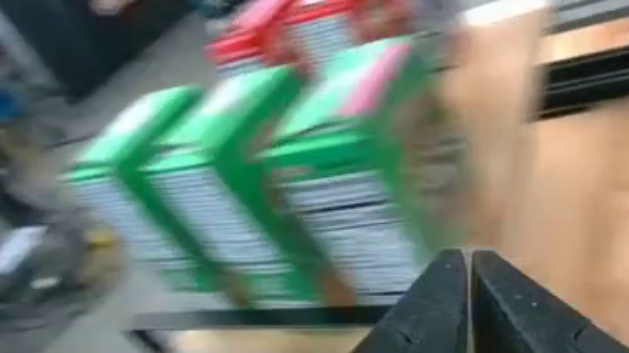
Q: Depth to pixel [166, 225], please. Give it in centimeters.
A: 29.8 centimetres
Q: depth of pixel [492, 223]
Give it in centimeters.
A: 26.9 centimetres
Q: Is it pixel [65, 136] or pixel [159, 329] that's farther from the camera?
A: pixel [65, 136]
Q: Identify whichever of pixel [185, 56] and pixel [359, 322] lies farther from the camera.
A: pixel [185, 56]
Q: quick q: pixel [399, 33] under 70 centimetres from the cam?
A: yes
Q: How much distance lies between pixel [399, 33] and pixel [492, 223], point to point, in centimeters?
A: 15.7 centimetres
Q: Distance, pixel [159, 329] to pixel [166, 225], in centimeters?
A: 6.9 centimetres
Q: Quick check: how far is pixel [65, 136] from pixel [359, 322], in centimeters?
A: 512.9 centimetres
